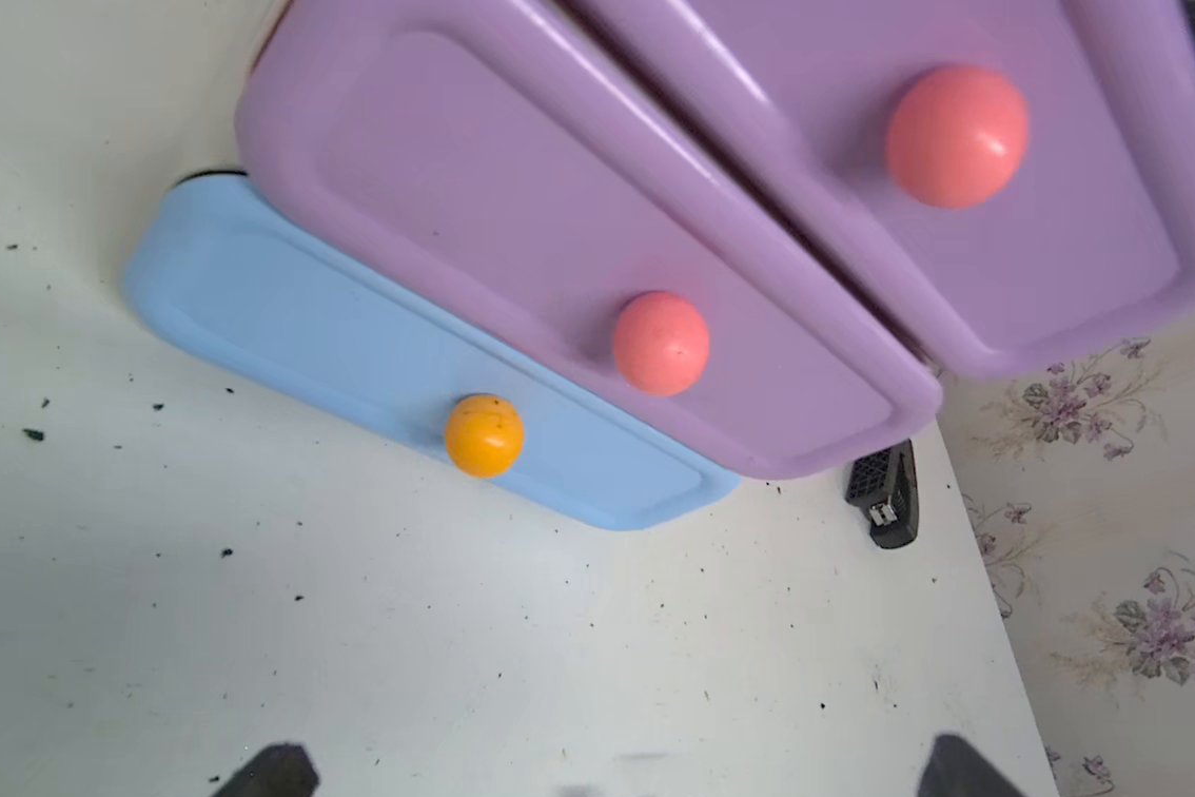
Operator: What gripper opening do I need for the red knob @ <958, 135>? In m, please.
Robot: I'd say 0.024 m.
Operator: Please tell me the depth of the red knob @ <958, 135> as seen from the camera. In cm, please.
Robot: Around 12.6 cm.
